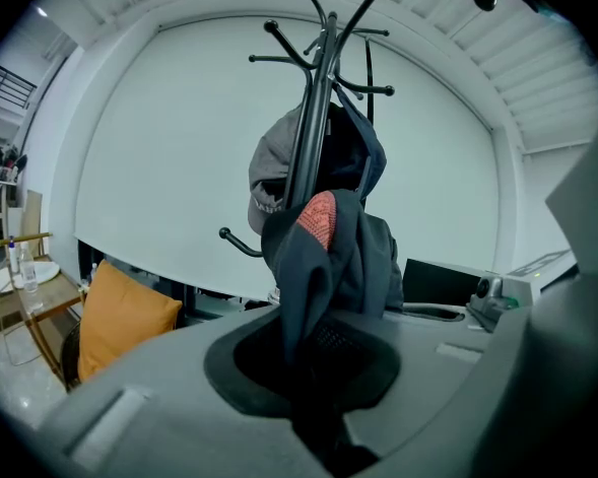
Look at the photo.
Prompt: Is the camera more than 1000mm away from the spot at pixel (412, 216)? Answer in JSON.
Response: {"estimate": false}

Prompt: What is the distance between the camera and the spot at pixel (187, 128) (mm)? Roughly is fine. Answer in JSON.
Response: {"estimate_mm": 487}

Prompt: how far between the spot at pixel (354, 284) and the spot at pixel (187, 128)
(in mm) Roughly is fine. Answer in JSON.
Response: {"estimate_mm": 838}

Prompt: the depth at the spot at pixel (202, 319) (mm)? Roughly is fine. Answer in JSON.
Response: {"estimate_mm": 772}

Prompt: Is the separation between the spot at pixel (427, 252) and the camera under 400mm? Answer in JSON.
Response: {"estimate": false}

